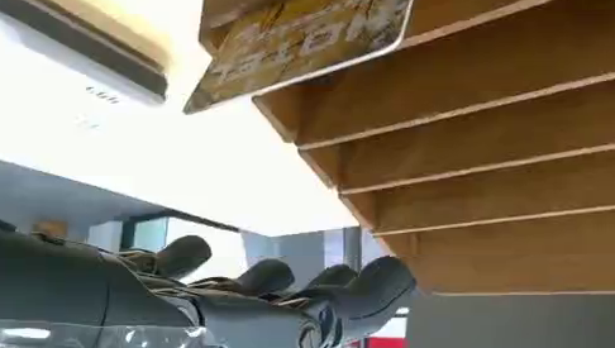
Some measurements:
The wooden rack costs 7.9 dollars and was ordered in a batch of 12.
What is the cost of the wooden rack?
7.9 dollars

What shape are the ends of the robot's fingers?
Rounded

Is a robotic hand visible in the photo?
Yes, a dark one.

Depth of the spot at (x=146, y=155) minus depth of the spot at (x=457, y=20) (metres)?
0.359

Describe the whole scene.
A dark robotic hand reaches in from the lower left, below a row of brown slats or dividers with pale edges. A yellowish printed card is at the top, next to a very bright white area. Part of a grey room shows in the background.

